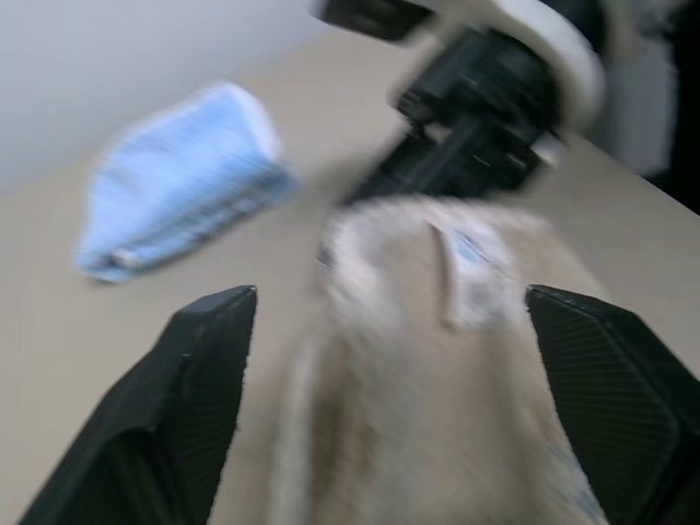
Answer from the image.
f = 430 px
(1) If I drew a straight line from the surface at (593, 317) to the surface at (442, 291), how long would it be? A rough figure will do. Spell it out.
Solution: Five centimetres
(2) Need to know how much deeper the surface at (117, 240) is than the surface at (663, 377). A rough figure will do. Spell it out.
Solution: Twenty-one centimetres
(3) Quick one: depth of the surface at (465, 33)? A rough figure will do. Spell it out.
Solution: Fifteen centimetres
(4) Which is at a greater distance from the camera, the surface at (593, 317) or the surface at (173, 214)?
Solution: The surface at (173, 214)
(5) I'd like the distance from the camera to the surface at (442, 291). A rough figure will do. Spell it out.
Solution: Thirteen centimetres
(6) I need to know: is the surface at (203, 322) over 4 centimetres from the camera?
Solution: Yes
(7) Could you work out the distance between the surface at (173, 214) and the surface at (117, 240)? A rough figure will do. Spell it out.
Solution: Four centimetres
